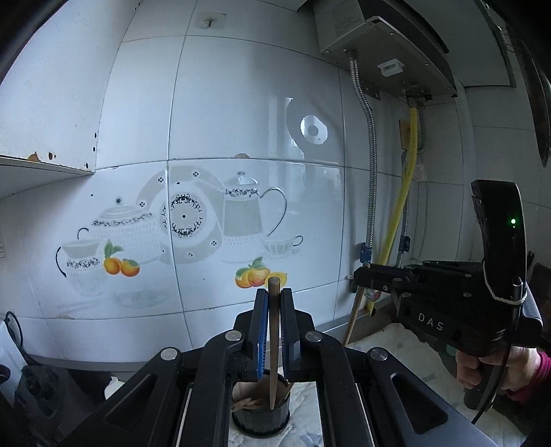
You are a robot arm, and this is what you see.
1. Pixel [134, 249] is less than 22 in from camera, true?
Yes.
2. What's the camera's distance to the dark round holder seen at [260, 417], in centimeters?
24.7 cm.
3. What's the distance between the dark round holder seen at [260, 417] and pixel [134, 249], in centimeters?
33.1 cm.
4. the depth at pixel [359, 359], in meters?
0.064 m.
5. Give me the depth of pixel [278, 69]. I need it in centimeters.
29.9 cm.
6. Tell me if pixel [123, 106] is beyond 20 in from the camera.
No.
